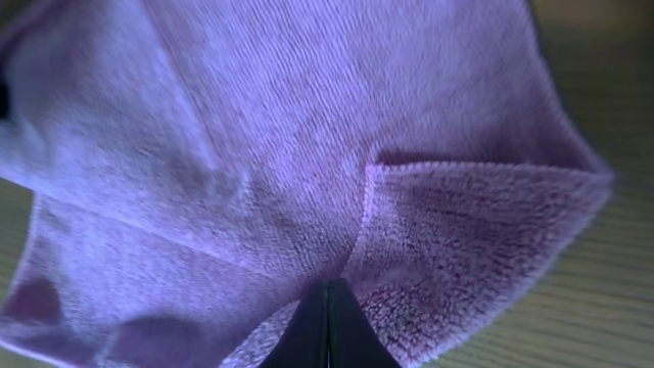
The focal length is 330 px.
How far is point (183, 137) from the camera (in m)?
0.162
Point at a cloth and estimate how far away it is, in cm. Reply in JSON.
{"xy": [262, 146], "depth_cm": 15.2}
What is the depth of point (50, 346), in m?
0.184
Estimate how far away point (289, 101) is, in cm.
14.6
